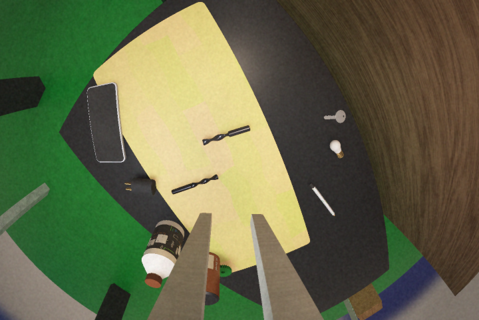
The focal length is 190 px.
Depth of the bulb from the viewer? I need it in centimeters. About 31.0 centimetres
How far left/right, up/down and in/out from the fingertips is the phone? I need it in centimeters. Left: 22.9 centimetres, up: 3.0 centimetres, forward: 22.0 centimetres
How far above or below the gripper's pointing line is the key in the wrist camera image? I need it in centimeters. Up: 4.1 centimetres
